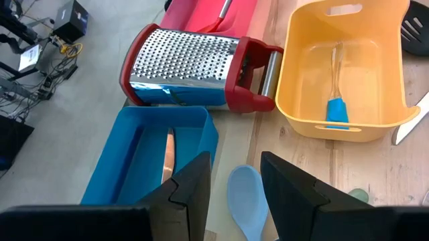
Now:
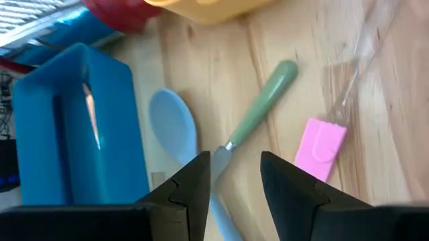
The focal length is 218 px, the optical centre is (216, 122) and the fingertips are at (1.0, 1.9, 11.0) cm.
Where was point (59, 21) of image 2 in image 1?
[200, 87]
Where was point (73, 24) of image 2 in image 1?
[205, 92]
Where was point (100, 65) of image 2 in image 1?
[207, 126]
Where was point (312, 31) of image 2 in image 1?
[385, 176]
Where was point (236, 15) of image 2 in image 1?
[327, 139]
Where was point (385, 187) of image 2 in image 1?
out of view
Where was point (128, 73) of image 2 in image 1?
[216, 138]
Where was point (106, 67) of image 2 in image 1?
[210, 129]
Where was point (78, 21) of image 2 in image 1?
[210, 91]
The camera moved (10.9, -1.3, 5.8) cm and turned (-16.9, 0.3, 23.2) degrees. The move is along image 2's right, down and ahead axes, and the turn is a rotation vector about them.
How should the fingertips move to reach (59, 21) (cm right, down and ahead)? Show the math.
Match in image 1: (200, 87)
Lens distortion: small
Without the rotation = (200, 87) rotated by (16.9, -0.3, -23.2) degrees = (170, 28)
Shift in x = 170 - 59 = 111 px
Pixels from centre = 170 - 216 = -46 px
Depth = (focal length * move right - pixels from centre * move ahead) / shift = (218 * 10.9 - (-46) * 5.8) / 111 = (2376.2 - (-266.8)) / 111 = 2643 / 111 = 23.8 cm
Right of the camera ~ -17.3 cm
Down from the camera ~ -11.2 cm
Offset = (right, down, depth) - fingertips = (-17.3, -11.2, 23.8) - (1.0, 1.9, 11.0) = (-18.3, -13.1, 12.8) cm
Between the fingers? no
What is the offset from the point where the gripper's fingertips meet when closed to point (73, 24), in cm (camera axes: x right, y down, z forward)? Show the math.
Match in image 1: (205, 92)
Lens distortion: small
Without the rotation = (205, 92) rotated by (16.9, -0.3, -23.2) degrees = (177, 31)
Shift in x = 177 - 73 = 104 px
Pixels from centre = 177 - 216 = -39 px
Depth = (focal length * move right - pixels from centre * move ahead) / shift = (218 * 10.9 - (-39) * 5.8) / 104 = (2376.2 - (-226.2)) / 104 = 2602.4 / 104 = 25.0 cm
Right of the camera ~ -16.6 cm
Down from the camera ~ -11.5 cm
Offset = (right, down, depth) - fingertips = (-16.6, -11.5, 25.0) - (1.0, 1.9, 11.0) = (-17.6, -13.4, 14.0) cm
Between the fingers? no
